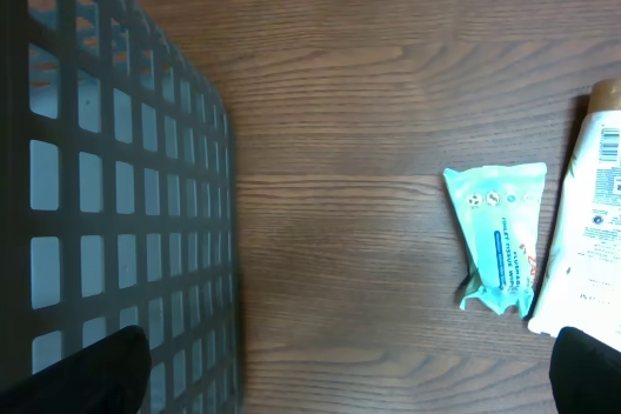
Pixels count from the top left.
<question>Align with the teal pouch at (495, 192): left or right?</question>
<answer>Right, as far as I can tell.</answer>
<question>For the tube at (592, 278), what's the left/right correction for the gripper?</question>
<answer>About 197 millimetres right.</answer>
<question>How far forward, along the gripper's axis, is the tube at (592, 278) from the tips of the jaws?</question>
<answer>About 177 millimetres along the axis.</answer>
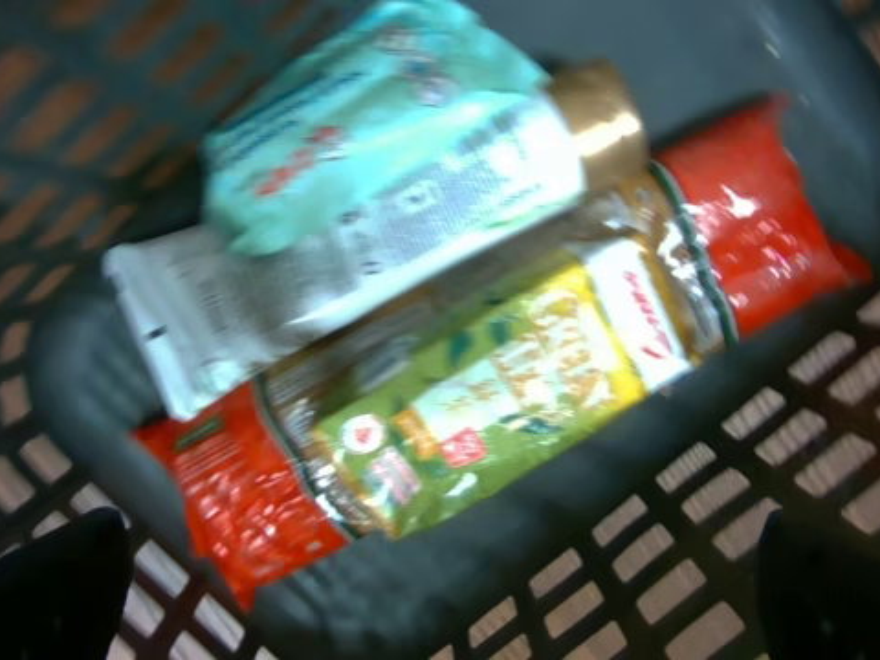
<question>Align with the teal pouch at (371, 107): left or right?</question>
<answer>Left, as far as I can tell.</answer>
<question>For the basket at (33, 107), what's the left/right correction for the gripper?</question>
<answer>About 102 millimetres left.</answer>
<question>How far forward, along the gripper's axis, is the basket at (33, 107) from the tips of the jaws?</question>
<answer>About 91 millimetres along the axis.</answer>
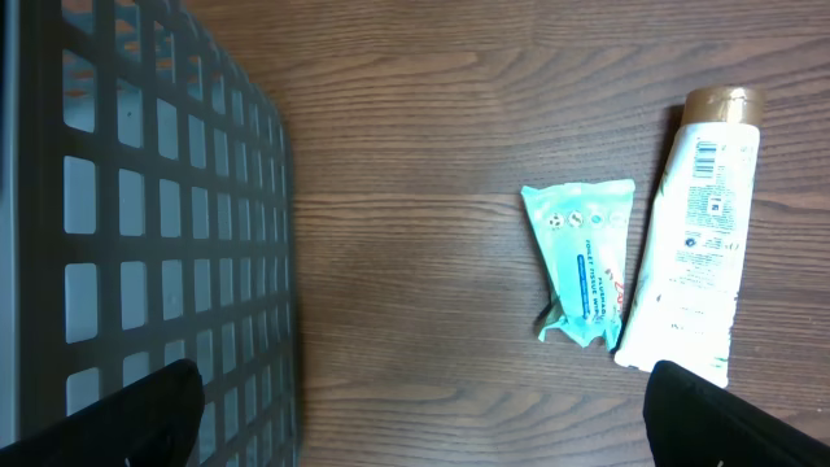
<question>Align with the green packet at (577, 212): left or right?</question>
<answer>Right, as far as I can tell.</answer>
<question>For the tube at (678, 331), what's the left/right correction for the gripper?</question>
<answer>About 192 millimetres right.</answer>
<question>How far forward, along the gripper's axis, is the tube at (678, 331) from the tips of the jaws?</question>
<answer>About 173 millimetres along the axis.</answer>
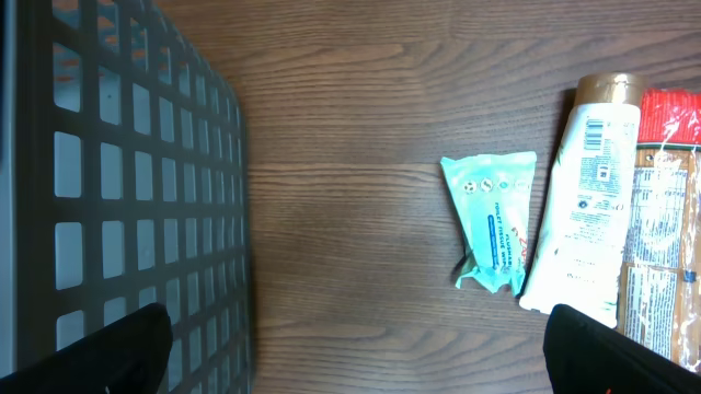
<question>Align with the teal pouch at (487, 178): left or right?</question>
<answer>Right, as far as I can tell.</answer>
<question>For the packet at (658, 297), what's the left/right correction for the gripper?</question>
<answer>About 251 millimetres right.</answer>
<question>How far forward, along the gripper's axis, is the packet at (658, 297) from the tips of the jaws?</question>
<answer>About 152 millimetres along the axis.</answer>
